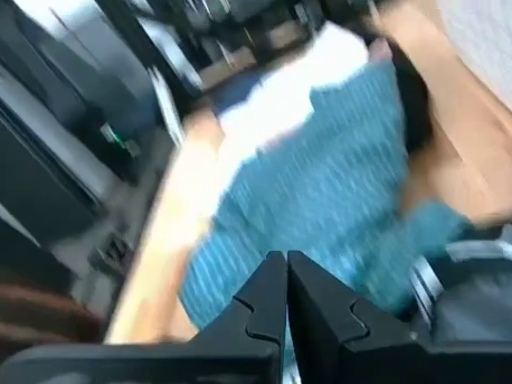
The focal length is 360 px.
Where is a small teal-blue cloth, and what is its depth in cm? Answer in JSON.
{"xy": [311, 200], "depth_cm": 26.7}
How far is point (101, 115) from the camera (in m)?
2.266
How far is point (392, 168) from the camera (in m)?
0.281
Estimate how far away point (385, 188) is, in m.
0.266
